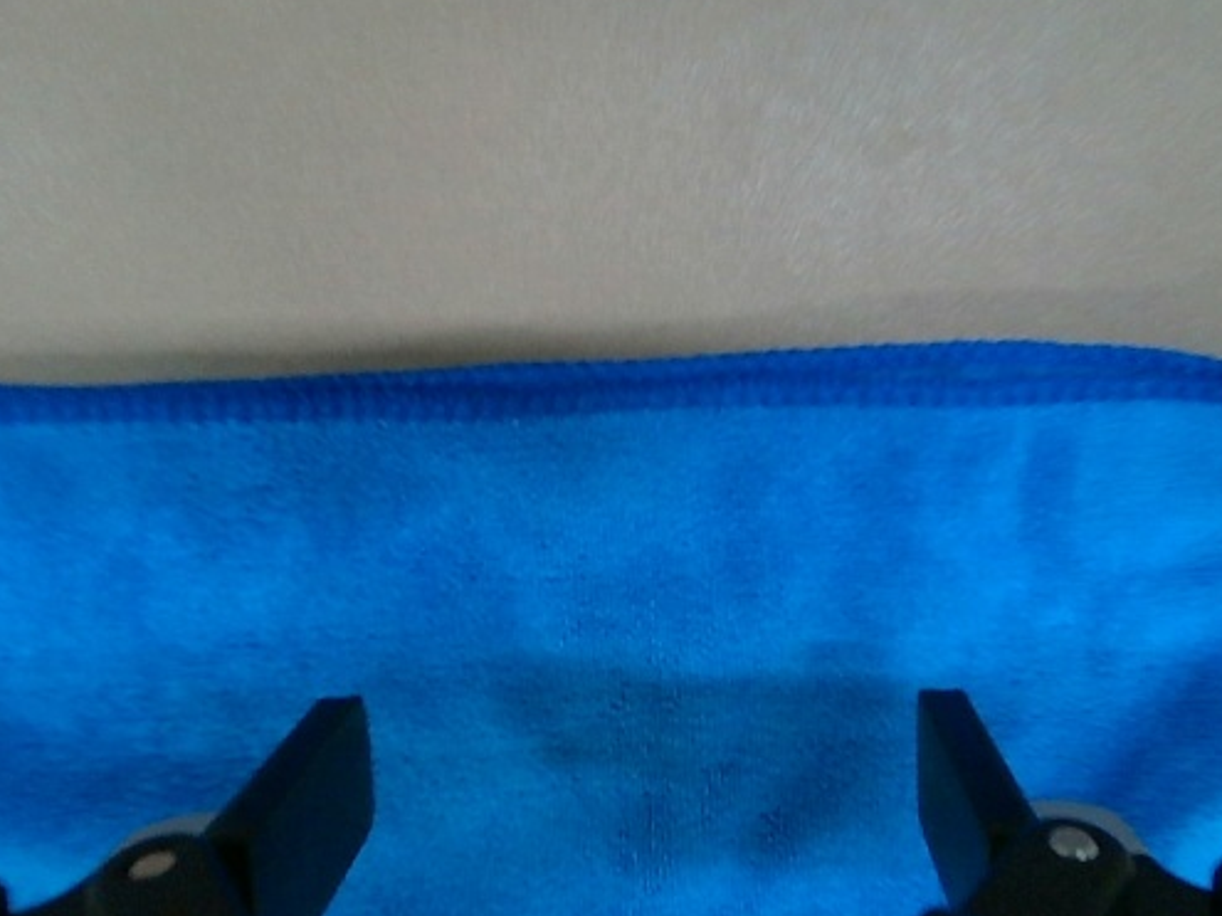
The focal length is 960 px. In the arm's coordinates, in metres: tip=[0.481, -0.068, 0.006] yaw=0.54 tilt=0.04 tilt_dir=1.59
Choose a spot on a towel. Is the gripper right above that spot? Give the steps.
Towel: pixel (638, 608)
Spot straight below the gripper: (645, 698)
Gap right in the image ≈ -0.001 m
Gap up in the image ≈ 0.016 m
Image right, in the arm's axes = (cos(yaw), sin(yaw)) = (cos(0.54), sin(0.54)) = (0.858, 0.514)
Image up, in the arm's axes = (-sin(yaw), cos(yaw)) = (-0.514, 0.858)
Move = gap right · image right + gap up · image up = -0.001 · (0.858, 0.514) + 0.016 · (-0.514, 0.858) = (-0.009, 0.013) m
Target = tip + move = (0.481, -0.068) + (-0.009, 0.013) = (0.472, -0.055) m
Length of the move = √((-0.009)² + 0.013²) = 0.016 m
Lined up (within 0.02 m)? 0.016 < 0.02, so yes
